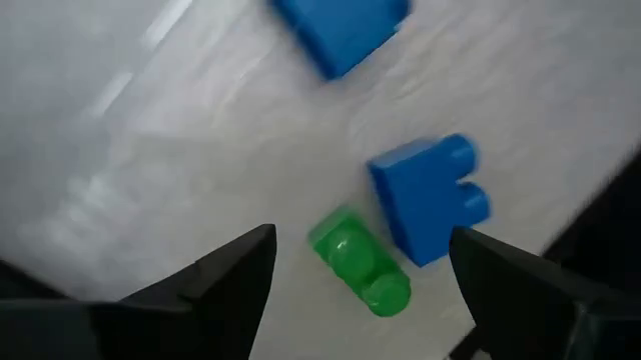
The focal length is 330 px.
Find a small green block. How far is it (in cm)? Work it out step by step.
Pixel: (358, 262)
Endpoints: (343, 280), (384, 247)
Apparent size = √((384 − 343)² + (280 − 247)²) = 53 px
Actual size ≈ 3.0 cm
Depth = focal length × actual size ÷ apparent size = 330 × 3.0 ÷ 53 = 18.7 cm
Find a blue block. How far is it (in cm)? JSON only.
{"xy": [429, 200], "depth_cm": 18.1}
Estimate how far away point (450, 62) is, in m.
0.199
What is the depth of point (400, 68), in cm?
19.4
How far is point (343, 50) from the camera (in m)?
0.156
